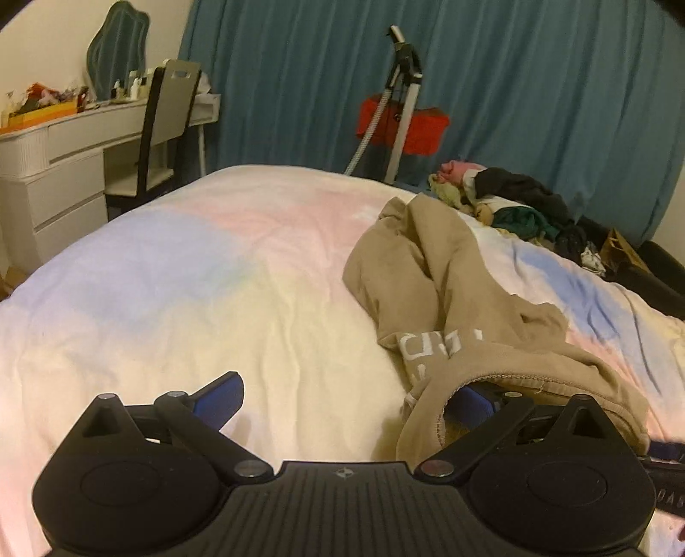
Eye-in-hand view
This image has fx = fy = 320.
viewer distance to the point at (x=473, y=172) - 48.5 inches.
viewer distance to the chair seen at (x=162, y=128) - 40.5 inches.
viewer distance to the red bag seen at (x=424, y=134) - 43.0 inches.
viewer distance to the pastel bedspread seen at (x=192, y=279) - 13.7 inches.
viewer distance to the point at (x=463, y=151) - 56.0 inches.
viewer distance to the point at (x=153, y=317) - 11.5 inches.
